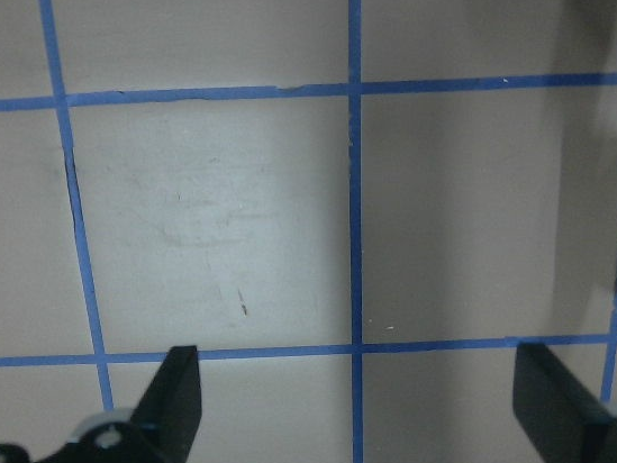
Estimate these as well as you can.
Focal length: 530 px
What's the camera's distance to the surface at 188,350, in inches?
5.5 inches

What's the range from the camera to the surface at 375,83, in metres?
0.423 metres

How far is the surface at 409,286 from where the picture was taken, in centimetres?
47.3 centimetres

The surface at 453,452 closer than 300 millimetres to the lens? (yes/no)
No

